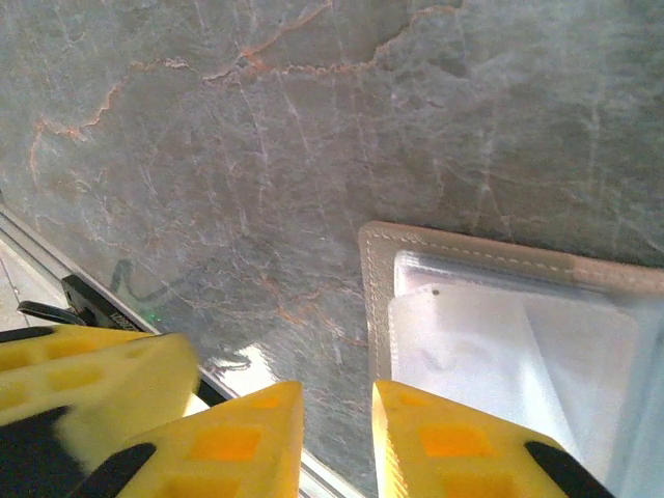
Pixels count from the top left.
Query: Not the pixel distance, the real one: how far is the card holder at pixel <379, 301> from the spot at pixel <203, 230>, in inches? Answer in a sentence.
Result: The direct distance between the card holder at pixel <379, 301> and the spot at pixel <203, 230> works out to 3.8 inches.
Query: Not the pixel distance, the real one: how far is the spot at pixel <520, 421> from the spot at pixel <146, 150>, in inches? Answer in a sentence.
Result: The direct distance between the spot at pixel <520, 421> and the spot at pixel <146, 150> works out to 7.4 inches.
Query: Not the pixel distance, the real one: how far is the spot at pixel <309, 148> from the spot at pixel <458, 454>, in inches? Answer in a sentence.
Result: The direct distance between the spot at pixel <309, 148> and the spot at pixel <458, 454> works out to 3.9 inches.
